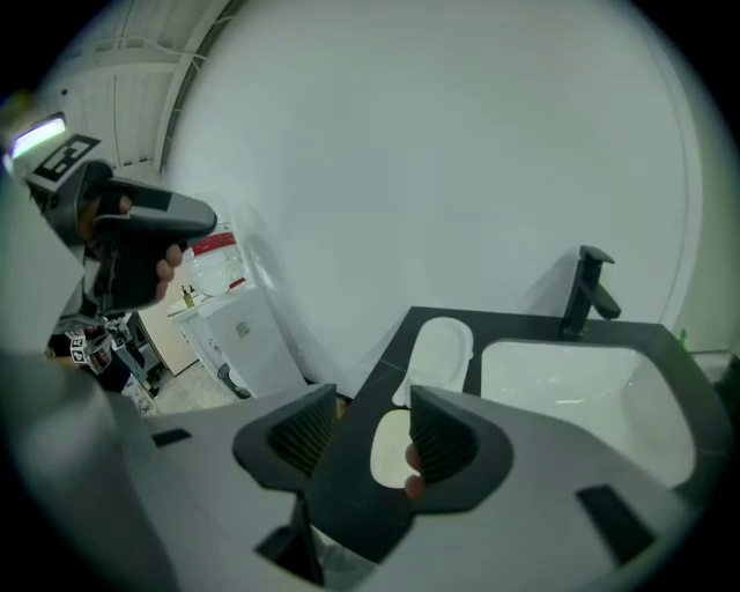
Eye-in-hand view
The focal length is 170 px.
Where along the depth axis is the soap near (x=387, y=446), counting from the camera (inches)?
6.5
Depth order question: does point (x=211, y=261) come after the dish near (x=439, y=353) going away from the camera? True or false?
true
